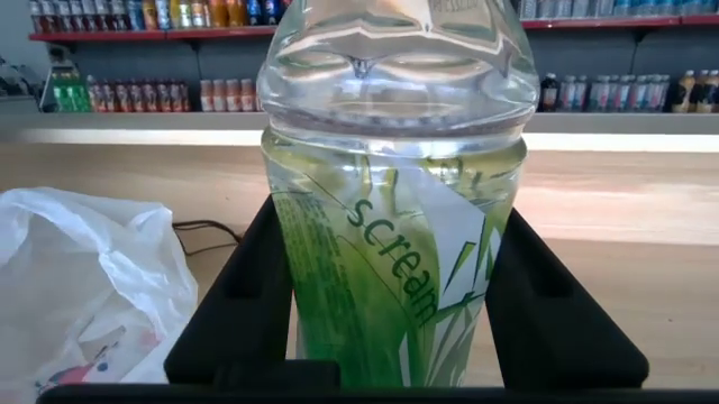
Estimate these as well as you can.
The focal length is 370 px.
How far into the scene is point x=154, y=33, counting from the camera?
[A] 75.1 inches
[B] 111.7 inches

A

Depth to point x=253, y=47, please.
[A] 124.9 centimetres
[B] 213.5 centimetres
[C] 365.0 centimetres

B

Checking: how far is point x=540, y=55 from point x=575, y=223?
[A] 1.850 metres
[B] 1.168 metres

A

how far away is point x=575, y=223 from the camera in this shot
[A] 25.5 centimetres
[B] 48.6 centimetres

B

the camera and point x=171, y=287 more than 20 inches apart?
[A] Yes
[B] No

B

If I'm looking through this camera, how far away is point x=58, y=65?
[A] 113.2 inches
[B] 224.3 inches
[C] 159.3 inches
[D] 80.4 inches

D

